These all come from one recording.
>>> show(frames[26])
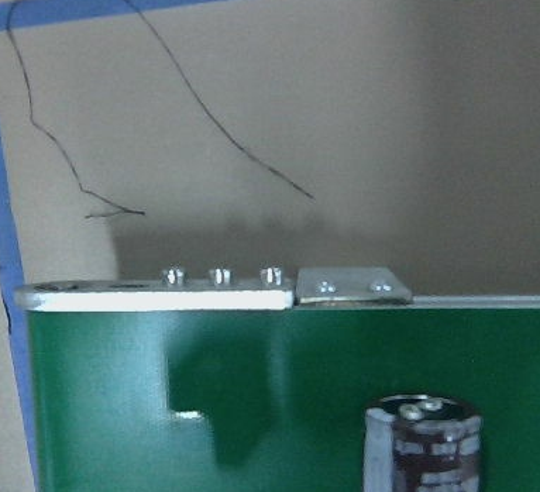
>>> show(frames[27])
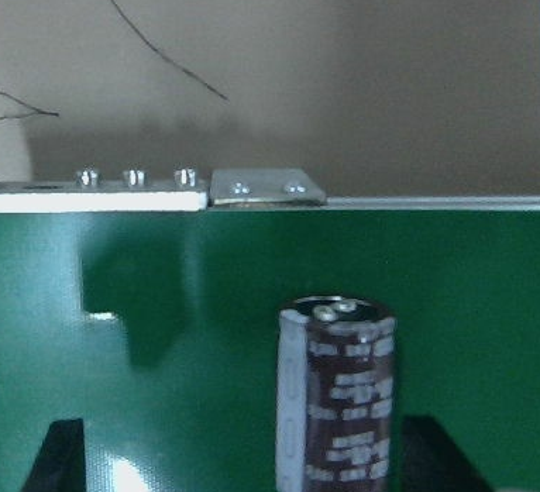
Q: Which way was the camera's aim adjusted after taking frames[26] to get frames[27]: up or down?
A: down
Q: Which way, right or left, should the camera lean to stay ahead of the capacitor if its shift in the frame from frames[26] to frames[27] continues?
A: left
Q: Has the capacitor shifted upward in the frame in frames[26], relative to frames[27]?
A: no
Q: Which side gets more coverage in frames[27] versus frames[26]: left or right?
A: right
